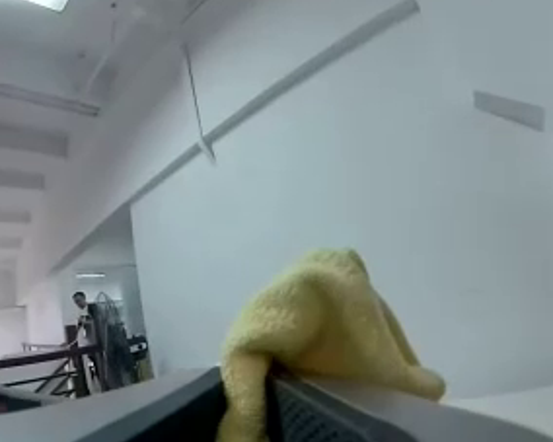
### Point (x=269, y=257) and point (x=92, y=18): which of them is farther from the lens?
Point (x=92, y=18).

### What is the depth value of point (x=419, y=217)? Use m.
0.99 m.

### quick q: point (x=407, y=236) farther from cam than point (x=137, y=117)? Answer yes or no.
No.

### Find the depth of point (x=113, y=108). Use m.
2.50 m.

### Give me the range from the camera to point (x=84, y=213). Use m.
2.75 m.

